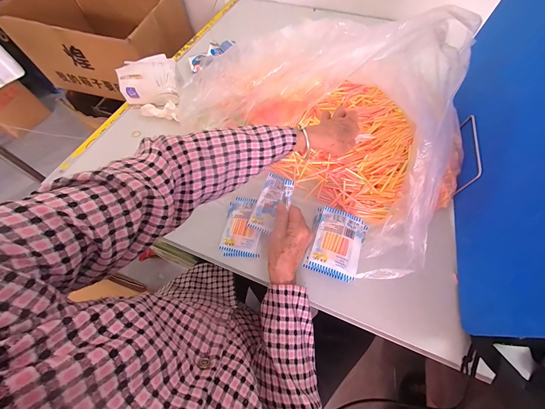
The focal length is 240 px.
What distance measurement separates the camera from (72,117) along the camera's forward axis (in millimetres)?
1492

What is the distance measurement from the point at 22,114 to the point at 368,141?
75.65 inches

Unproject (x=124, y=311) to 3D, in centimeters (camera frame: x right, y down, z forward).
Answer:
(-13.1, 9.5, 21.0)

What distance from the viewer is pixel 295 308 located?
0.345 metres

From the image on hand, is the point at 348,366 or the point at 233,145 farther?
the point at 348,366

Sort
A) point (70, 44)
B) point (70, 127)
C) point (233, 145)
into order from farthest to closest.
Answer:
point (70, 127) > point (70, 44) > point (233, 145)

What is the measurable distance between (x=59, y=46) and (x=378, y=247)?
1086 mm

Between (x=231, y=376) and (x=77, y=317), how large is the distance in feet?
0.545

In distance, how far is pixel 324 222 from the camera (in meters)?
0.393

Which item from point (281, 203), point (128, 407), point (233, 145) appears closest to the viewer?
point (128, 407)

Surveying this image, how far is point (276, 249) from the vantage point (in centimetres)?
34.9

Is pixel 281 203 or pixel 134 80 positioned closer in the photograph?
pixel 281 203

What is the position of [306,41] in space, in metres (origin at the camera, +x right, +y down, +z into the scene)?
(0.057, -0.273, 0.398)

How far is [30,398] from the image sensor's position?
5.05 inches

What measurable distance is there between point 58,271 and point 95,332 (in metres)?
0.054

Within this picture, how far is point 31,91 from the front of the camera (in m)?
1.471

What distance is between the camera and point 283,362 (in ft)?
1.030

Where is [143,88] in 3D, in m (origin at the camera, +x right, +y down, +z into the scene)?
(-0.301, -0.269, 0.552)

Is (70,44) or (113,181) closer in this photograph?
(113,181)

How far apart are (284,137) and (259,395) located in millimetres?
351

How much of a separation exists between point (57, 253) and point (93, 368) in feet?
0.284

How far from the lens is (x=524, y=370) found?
0.328 metres

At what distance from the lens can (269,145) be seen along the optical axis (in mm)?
332
